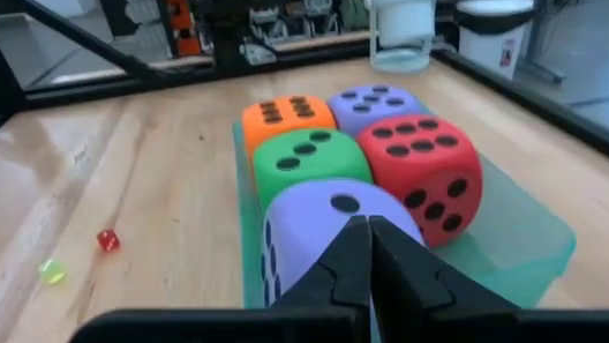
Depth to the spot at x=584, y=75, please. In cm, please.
240.2 cm.
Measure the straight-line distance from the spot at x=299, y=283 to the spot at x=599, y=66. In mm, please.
3288 mm.
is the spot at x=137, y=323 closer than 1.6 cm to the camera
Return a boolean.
False
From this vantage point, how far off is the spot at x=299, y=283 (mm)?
67 mm.
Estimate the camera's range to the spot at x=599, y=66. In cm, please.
249.4 cm.
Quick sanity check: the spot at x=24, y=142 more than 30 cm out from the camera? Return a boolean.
True
